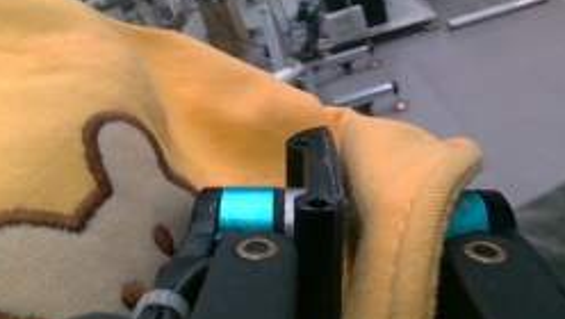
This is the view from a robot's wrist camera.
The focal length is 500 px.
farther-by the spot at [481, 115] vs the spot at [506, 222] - 1.7 metres
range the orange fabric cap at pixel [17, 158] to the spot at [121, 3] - 2.0 metres
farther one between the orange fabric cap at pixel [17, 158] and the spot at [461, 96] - The spot at [461, 96]
